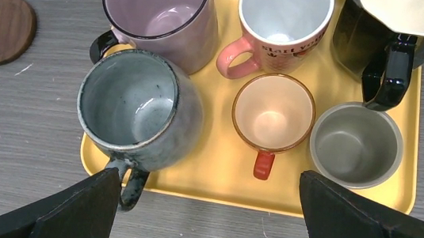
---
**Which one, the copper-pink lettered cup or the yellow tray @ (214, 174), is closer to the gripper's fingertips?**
The yellow tray

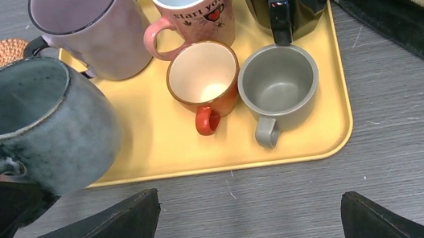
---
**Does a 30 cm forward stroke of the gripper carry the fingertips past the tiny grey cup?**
Yes

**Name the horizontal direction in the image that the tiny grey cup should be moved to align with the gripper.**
Left

